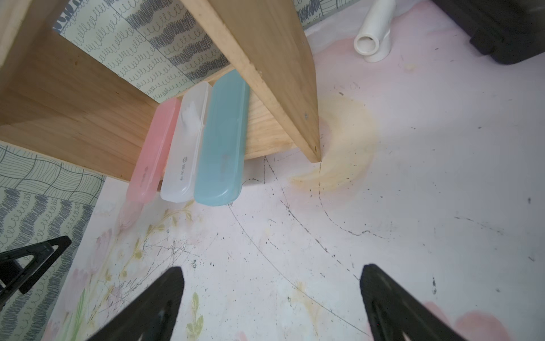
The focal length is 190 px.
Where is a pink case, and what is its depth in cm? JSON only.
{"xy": [146, 173], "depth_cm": 36.5}
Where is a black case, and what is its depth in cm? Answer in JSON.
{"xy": [491, 30], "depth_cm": 19.7}
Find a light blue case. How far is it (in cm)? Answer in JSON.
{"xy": [218, 185], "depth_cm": 24.9}
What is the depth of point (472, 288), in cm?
16.3
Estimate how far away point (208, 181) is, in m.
0.263
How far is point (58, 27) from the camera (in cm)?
48.6
